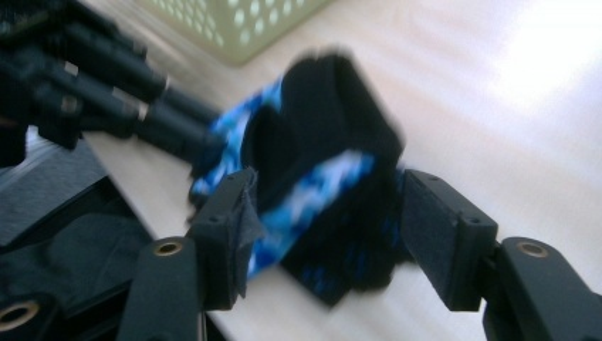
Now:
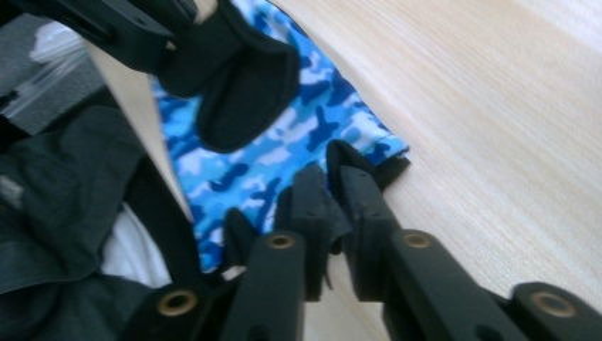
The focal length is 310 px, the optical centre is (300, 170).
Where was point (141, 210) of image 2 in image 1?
hidden
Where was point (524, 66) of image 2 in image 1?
[495, 171]
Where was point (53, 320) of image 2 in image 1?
out of view
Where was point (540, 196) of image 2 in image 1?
hidden
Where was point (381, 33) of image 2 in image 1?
hidden
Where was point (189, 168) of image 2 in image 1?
hidden
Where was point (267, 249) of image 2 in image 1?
on the gripper
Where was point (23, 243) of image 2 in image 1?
out of view
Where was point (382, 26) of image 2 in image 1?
hidden
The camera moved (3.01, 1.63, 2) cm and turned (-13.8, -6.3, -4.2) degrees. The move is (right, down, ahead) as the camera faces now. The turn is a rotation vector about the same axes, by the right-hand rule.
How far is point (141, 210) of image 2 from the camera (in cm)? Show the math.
In image 1: hidden, so can't triangulate
Depth by eye ≈ 24.5 cm
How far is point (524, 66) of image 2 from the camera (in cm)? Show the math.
In image 1: (495, 171)
Lens distortion: small
Corrected for the turn = (495, 171) rotated by (13.8, 6.3, 4.2) degrees = (554, 109)
Shift in y = 109 - 66 = 43 px
Pixels from centre = 109 - 170 = -61 px
Depth = (focal length · move down - pixels from centre · move ahead) / shift = (310 · 1.63 - (-61) · 2) / 43 = (505.3 - (-122)) / 43 = 627.3 / 43 = 14.6 cm
